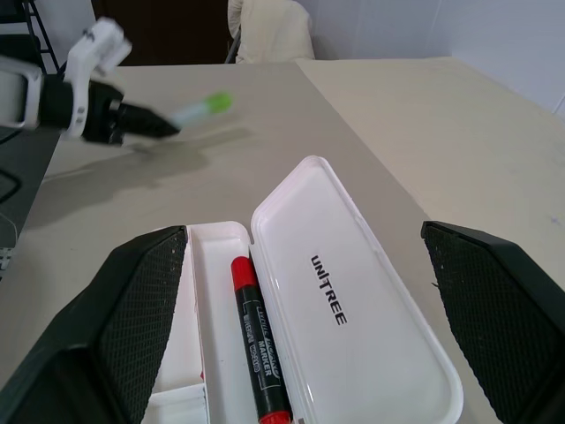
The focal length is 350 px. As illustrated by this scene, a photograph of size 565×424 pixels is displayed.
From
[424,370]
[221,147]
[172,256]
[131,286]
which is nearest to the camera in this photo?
[131,286]

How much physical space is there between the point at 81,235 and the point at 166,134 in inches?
5.80

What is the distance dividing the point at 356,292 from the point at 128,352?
0.538 ft

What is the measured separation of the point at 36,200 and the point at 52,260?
9.7 cm

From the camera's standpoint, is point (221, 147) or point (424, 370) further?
point (221, 147)

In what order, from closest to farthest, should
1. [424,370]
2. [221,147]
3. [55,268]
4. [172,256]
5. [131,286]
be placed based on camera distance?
[131,286] < [172,256] < [424,370] < [55,268] < [221,147]

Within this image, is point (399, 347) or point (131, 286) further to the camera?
point (399, 347)

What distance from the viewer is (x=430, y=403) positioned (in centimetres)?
15.5

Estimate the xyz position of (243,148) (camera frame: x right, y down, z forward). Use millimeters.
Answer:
(-44, -79, 440)

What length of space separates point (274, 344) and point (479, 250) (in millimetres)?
186

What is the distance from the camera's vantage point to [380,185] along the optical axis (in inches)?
15.86

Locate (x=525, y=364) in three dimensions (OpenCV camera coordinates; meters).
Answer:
(0.045, 0.028, 0.062)

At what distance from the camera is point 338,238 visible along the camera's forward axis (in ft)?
0.76

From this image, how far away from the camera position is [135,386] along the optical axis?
0.07 metres

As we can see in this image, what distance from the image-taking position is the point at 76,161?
408mm

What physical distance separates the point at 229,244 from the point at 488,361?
0.843 ft

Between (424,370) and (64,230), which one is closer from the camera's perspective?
(424,370)

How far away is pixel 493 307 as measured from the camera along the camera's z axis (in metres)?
0.07

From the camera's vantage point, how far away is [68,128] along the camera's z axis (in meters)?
0.33

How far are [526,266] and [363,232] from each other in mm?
149

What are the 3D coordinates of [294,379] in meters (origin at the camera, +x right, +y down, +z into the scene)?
(0.010, 0.105, 0.217)

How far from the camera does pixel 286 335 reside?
0.24 metres

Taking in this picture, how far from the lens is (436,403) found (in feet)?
0.50
